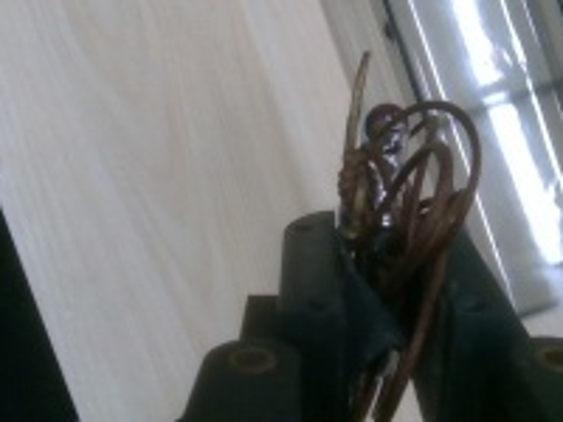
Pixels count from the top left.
Say the depth of the spot at pixel x=364, y=35. Reply in plain English. The spot at pixel x=364, y=35 appears at a camera distance of 21.5 centimetres.
The spot at pixel x=463, y=71 — depth? Reply in plain English. The distance from the camera to the spot at pixel x=463, y=71 is 21.2 centimetres.
Give an estimate of the distance between the spot at pixel x=263, y=248 and the spot at pixel x=463, y=71. Reply in plain English. The spot at pixel x=263, y=248 and the spot at pixel x=463, y=71 sit about 9.5 centimetres from each other.
how far is it the spot at pixel x=114, y=12 to the spot at pixel x=102, y=173
Reply in plain English. The actual distance between the spot at pixel x=114, y=12 and the spot at pixel x=102, y=173 is close to 5.8 centimetres.
What is the direct line distance between the spot at pixel x=364, y=35 and the spot at pixel x=311, y=139? Reply in plain English. A straight line from the spot at pixel x=364, y=35 to the spot at pixel x=311, y=139 would be 4.1 centimetres long.
Guess how far the spot at pixel x=263, y=248 is from the lens. Reply in plain English. Along the camera's viewing axis, the spot at pixel x=263, y=248 is 22.4 centimetres out.
Estimate the camera's range to the spot at pixel x=102, y=173. Reply in plain English. The distance from the camera to the spot at pixel x=102, y=173 is 22.8 centimetres.
